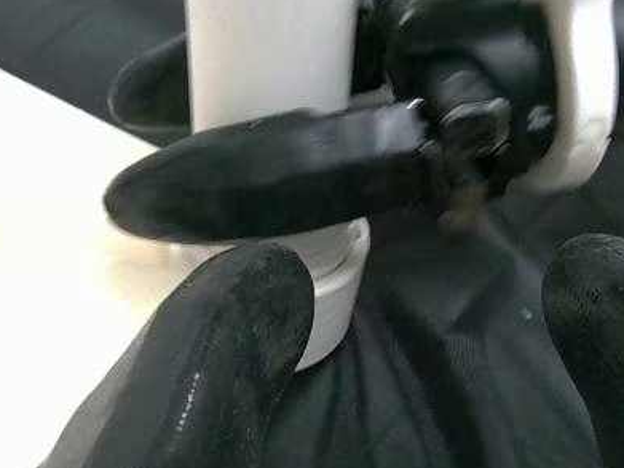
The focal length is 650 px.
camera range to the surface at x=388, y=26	143 mm
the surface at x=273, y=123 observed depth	131 mm
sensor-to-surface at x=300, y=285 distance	101 mm
